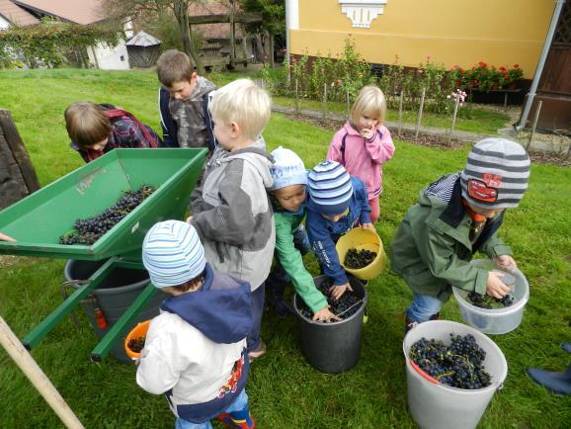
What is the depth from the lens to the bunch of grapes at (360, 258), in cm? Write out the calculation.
Opposite edges: (345, 255), (376, 257)
True size parallel to the image plane ≈ 22.1 cm
Size in pixels = √((376 - 345)² + (257 - 255)²) = 31 px
Focal length ≈ 370 px
Distance = focal length × true size / size in pixels = 370 × 22.1 / 31 = 263.8 cm
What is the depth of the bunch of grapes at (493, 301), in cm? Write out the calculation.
Opposite edges: (467, 300), (513, 303)
True size parallel to the image plane ≈ 26.0 cm
Size in pixels = √((513 - 467)² + (303 - 300)²) = 46 px
Distance = focal length × true size / size in pixels = 370 × 26.0 / 46 = 209.1 cm
